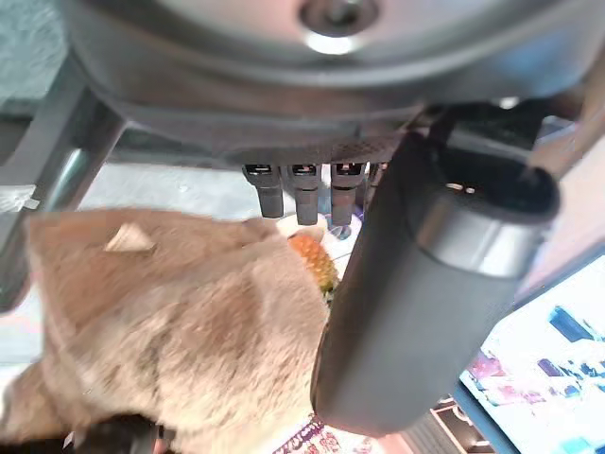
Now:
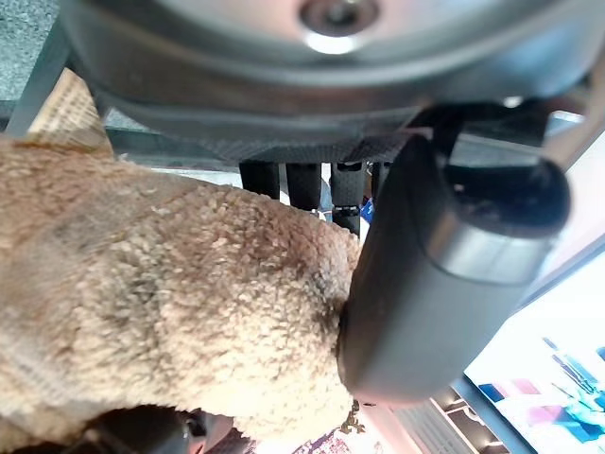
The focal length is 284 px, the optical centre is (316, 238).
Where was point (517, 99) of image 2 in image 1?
on the gripper
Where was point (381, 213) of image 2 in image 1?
on the gripper
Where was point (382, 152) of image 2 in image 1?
on the gripper
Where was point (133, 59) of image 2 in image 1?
on the gripper
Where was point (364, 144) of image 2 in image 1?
on the gripper
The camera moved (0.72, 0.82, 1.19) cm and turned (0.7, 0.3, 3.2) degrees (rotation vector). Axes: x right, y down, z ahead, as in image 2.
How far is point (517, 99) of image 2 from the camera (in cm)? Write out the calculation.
In image 1: it moves with the camera, so can't triangulate
Estimated depth ≈ 4.7 cm
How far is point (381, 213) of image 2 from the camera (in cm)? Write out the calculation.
In image 1: it moves with the camera, so can't triangulate
Estimated depth ≈ 6.3 cm
